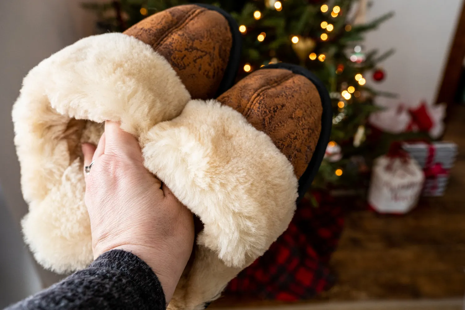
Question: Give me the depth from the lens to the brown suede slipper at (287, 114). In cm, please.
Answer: 31.2

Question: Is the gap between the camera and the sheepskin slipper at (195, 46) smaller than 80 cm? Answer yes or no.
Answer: Yes.

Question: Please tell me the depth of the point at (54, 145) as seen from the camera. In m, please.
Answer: 0.305

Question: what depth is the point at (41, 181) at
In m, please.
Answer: 0.303

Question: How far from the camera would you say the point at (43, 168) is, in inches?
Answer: 11.9

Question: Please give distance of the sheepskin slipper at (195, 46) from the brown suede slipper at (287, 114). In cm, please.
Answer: 10.4

